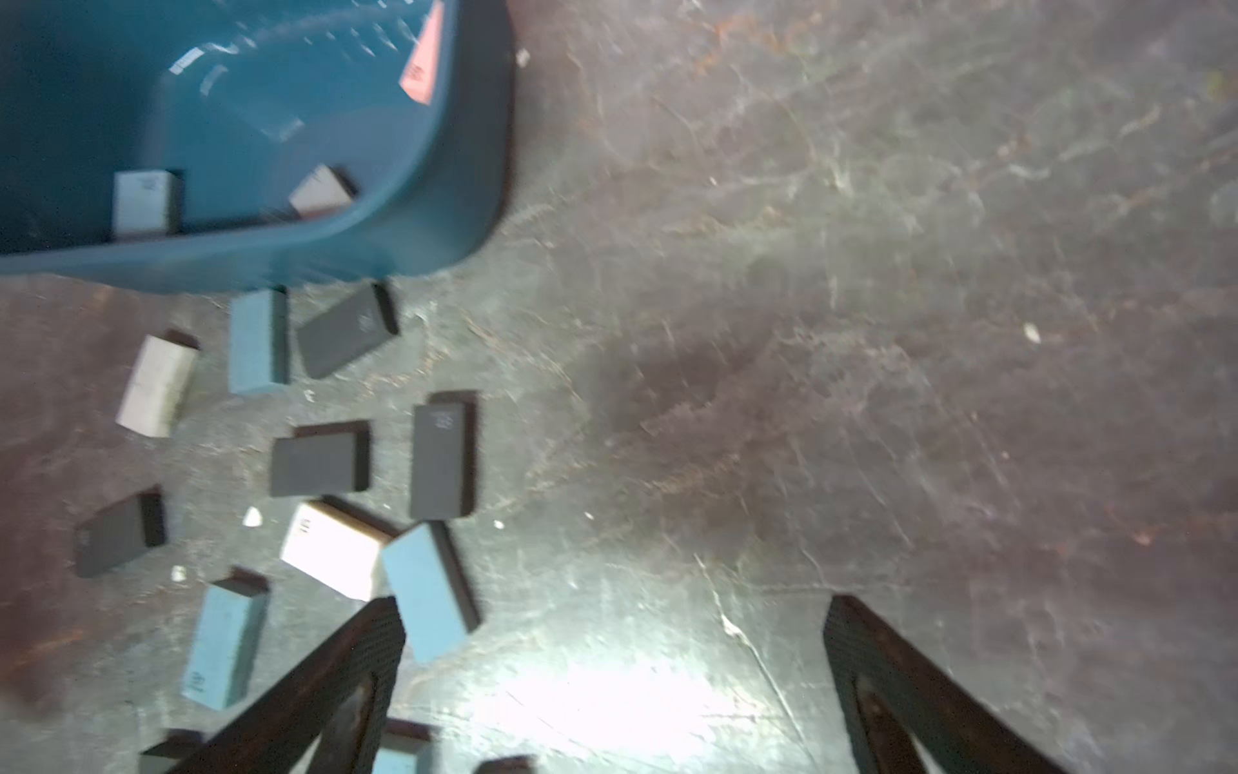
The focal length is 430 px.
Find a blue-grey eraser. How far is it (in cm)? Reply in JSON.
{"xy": [234, 608], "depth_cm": 19.0}
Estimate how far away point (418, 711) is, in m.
0.18
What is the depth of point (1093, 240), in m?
0.15
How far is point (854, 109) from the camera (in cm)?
17.1
